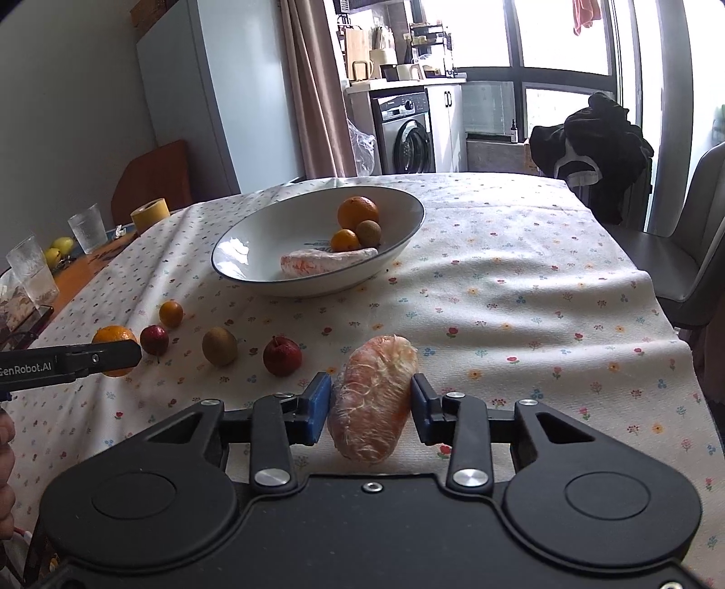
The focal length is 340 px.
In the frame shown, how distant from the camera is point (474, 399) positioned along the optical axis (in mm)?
94

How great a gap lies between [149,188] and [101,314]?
100.9 centimetres

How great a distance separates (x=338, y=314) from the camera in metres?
0.259

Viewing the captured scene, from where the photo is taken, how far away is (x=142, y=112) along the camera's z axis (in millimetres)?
1065

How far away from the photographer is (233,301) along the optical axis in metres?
0.291

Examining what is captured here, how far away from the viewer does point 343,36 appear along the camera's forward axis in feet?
4.360

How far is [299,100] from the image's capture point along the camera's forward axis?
1137 mm

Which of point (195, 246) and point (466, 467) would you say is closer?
point (466, 467)

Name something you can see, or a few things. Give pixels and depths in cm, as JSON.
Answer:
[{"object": "flowered tablecloth", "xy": [521, 281], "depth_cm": 25.6}, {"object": "peeled pomelo wedge", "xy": [373, 398], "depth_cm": 12.2}, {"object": "dark red fruit", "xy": [154, 340], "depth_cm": 23.9}, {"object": "kiwi", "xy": [219, 345], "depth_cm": 21.9}, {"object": "small red apple", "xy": [281, 354], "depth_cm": 20.9}, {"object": "white bowl", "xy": [253, 244], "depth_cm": 35.2}]

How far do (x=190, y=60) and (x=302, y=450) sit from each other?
49.16 inches

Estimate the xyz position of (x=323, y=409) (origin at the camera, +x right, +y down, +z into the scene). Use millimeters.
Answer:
(-17, 39, 113)

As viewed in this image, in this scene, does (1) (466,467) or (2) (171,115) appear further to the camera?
(2) (171,115)

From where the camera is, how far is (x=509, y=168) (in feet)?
8.147

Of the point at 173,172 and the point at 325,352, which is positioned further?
the point at 173,172

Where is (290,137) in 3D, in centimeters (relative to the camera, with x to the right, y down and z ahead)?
(-31.9, -63.0, 119.5)

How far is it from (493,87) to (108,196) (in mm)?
2788

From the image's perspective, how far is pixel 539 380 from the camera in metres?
0.177

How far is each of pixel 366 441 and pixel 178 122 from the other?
4.516 ft
